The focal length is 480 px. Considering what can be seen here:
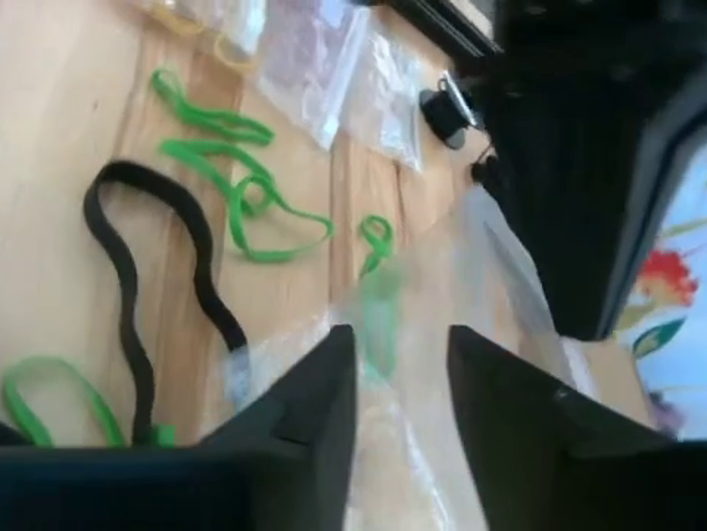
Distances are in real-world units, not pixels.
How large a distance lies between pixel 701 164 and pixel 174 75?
4.416 ft

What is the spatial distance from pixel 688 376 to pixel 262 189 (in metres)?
1.161

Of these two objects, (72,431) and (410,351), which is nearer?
(72,431)

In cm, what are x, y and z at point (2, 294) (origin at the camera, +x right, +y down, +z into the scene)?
(-12.9, 1.1, 17.6)

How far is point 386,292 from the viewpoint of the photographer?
1.043 ft

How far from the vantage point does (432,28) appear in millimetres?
521

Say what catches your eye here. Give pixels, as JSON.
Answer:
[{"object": "black band", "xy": [128, 283]}]

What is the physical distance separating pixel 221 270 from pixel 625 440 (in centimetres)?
20.8

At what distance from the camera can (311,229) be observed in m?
0.295

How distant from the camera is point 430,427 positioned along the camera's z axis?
29.6 cm

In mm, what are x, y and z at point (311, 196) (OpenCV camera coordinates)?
(-27, -44, 306)

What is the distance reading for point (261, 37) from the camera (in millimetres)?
320

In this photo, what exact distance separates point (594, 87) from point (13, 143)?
21.7 cm

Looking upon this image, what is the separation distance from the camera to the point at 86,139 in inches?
8.68

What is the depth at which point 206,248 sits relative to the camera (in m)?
0.236

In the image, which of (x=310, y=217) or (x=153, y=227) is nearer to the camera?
(x=153, y=227)

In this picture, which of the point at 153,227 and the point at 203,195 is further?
the point at 203,195

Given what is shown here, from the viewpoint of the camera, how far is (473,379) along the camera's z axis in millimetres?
93
